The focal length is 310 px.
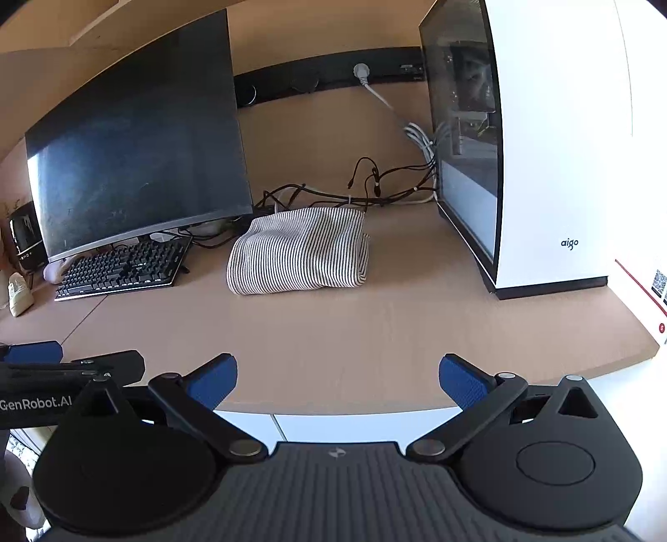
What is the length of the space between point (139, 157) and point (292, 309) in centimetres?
45.4

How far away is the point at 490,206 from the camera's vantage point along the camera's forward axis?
0.346m

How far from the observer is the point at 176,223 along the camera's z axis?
55.4 cm

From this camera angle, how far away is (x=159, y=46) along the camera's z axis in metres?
0.391

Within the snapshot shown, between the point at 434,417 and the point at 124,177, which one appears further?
the point at 124,177

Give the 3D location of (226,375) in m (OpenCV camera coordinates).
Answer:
(-0.045, 0.036, 0.114)

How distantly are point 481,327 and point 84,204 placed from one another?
0.842 meters

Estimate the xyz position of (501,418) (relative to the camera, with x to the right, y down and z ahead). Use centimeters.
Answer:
(4.1, 3.4, 6.6)

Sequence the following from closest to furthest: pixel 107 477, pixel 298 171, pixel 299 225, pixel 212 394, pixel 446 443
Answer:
pixel 107 477, pixel 446 443, pixel 212 394, pixel 299 225, pixel 298 171

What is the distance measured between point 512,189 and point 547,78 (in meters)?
0.140

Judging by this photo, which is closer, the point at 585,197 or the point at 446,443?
the point at 446,443

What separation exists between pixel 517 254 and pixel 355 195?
448 mm

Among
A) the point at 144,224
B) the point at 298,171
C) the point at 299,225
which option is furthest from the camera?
the point at 298,171

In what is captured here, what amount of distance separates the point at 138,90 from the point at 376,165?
1.810 ft

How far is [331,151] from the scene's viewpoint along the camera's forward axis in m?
0.669

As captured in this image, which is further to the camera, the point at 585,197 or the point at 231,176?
the point at 231,176

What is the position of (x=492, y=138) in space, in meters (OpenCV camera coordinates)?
(0.173, -0.163, 0.293)

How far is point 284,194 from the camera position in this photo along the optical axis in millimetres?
693

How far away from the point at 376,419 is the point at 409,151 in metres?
0.591

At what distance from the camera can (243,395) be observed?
29.8 cm

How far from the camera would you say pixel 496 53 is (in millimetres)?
219

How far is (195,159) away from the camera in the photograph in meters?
0.497

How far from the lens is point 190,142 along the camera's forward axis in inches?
19.04
